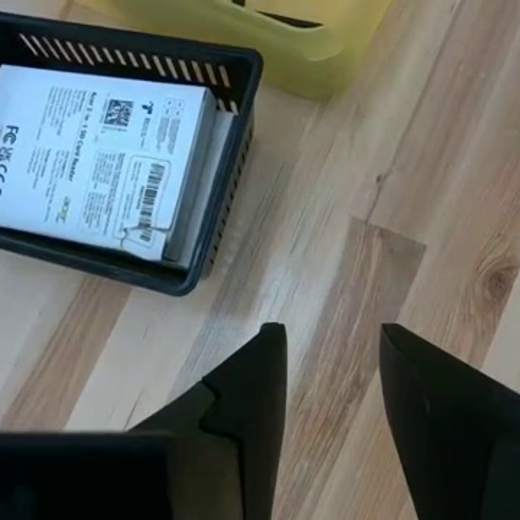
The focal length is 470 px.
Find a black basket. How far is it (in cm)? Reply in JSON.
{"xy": [9, 38], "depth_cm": 23.7}
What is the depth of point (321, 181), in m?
0.25
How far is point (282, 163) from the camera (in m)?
0.25
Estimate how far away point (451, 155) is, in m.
0.24
